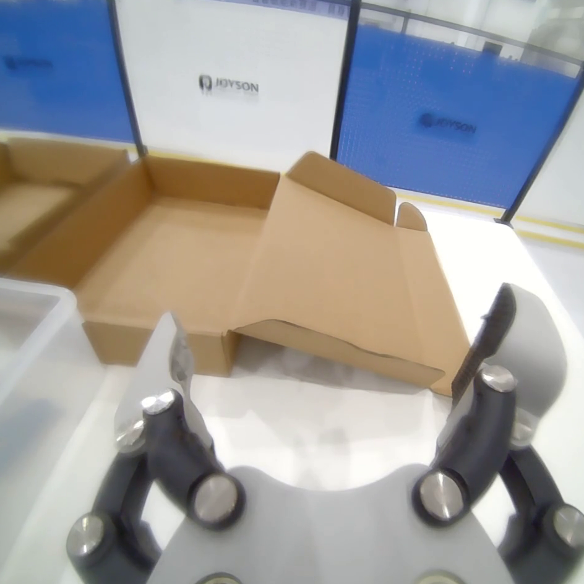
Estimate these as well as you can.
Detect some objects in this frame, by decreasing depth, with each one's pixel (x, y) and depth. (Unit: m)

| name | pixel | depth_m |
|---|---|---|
| blue partition panel | [420, 114] | 1.991 |
| open brown cardboard box | [318, 257] | 0.354 |

